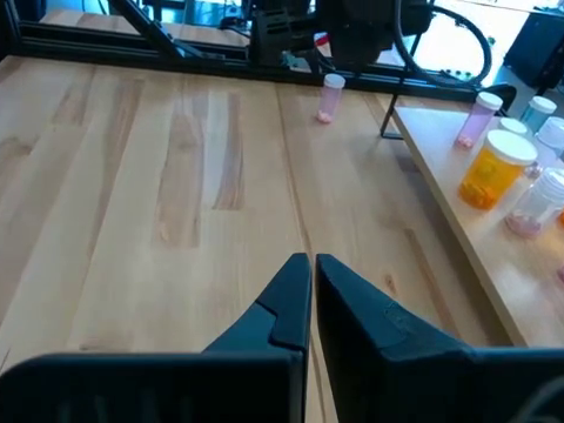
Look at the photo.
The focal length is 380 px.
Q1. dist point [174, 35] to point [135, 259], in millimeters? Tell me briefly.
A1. Looks like 468 mm.

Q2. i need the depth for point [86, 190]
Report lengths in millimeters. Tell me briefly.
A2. That's 366 mm.

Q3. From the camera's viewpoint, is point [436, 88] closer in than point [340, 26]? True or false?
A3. False

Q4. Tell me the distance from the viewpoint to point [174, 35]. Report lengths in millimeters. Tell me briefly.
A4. 641 mm, roughly.

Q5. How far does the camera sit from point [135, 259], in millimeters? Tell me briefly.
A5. 321 mm, roughly.

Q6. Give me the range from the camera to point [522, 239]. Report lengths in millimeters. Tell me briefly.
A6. About 350 mm.

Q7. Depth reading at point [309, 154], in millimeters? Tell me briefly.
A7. Close to 469 mm.

